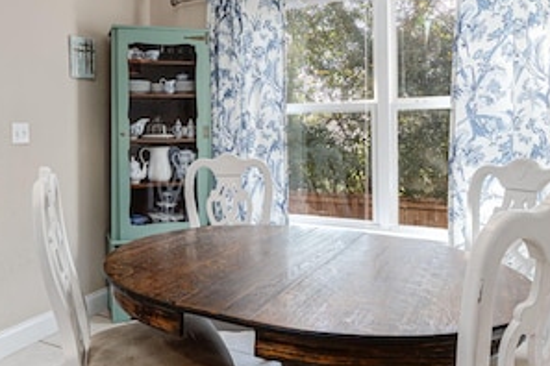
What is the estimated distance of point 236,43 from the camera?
3.29 metres

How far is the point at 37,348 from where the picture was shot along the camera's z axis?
2.75m

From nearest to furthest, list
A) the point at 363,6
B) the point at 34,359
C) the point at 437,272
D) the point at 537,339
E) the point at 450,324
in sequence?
the point at 537,339 < the point at 450,324 < the point at 437,272 < the point at 34,359 < the point at 363,6

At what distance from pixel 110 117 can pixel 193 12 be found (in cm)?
97

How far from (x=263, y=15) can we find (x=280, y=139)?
2.63ft

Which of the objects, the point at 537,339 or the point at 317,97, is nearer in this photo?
the point at 537,339

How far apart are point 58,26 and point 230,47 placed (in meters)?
1.11

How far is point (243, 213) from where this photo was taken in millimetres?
2702

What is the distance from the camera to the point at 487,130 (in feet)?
9.13

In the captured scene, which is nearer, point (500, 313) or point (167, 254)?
point (500, 313)

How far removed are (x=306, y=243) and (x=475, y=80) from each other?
135 centimetres

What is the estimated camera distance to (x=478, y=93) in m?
2.78

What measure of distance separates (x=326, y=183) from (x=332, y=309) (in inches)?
81.9

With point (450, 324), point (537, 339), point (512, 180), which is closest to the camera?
point (537, 339)

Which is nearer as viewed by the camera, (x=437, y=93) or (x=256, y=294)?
(x=256, y=294)

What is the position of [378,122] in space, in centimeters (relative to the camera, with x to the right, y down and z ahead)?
(59, -37, 320)

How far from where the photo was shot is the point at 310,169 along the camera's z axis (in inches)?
135

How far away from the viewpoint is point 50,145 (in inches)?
114

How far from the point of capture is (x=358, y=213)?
3.34m

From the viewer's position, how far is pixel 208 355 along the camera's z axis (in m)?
1.68

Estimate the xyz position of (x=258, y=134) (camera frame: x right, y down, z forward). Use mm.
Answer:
(-126, -322, 3306)

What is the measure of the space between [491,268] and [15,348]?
103 inches

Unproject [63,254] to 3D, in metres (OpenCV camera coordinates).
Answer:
(-0.72, 0.24, 1.67)
